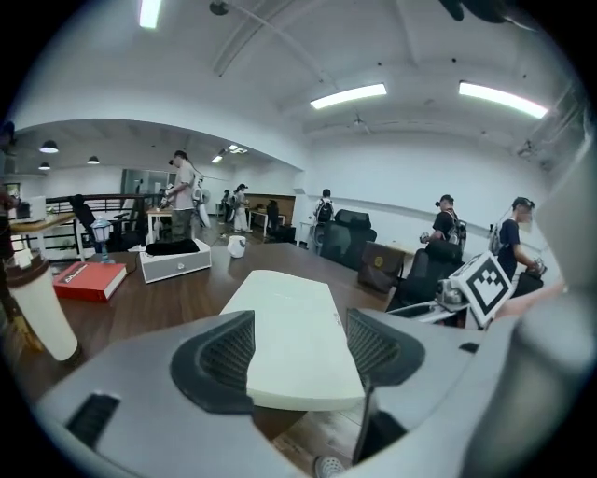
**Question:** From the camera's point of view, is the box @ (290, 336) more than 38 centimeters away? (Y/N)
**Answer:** N

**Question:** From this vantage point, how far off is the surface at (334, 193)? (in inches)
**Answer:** 125.4 inches

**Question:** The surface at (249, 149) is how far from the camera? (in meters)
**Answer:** 2.554 meters

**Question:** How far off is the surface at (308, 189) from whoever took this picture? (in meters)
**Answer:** 3.644 meters

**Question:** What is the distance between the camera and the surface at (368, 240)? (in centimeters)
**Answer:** 126.1 centimeters

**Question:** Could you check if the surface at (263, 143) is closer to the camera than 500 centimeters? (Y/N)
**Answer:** Y

